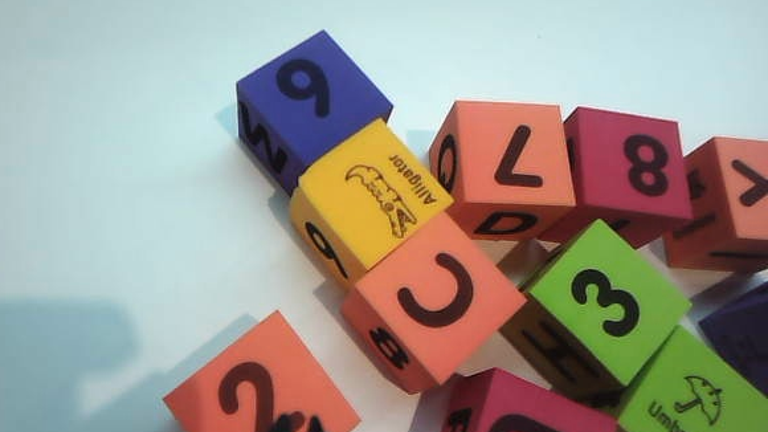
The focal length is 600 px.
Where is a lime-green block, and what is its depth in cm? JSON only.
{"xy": [601, 289], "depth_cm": 24.8}
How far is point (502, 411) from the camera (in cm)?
22.3
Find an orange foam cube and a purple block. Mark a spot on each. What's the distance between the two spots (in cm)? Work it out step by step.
Orange foam cube: pixel (266, 377), depth: about 21.6 cm
Purple block: pixel (310, 98), depth: about 26.3 cm
Gap across the image: about 10.8 cm
Depth gap = 26.3 - 21.6 = 4.7 cm
Total distance = sqrt(gap across the image^2 + depth gap^2) = sqrt(10.8^2 + 4.7^2) = 11.8 cm
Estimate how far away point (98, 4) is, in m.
0.324
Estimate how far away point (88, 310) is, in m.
0.263
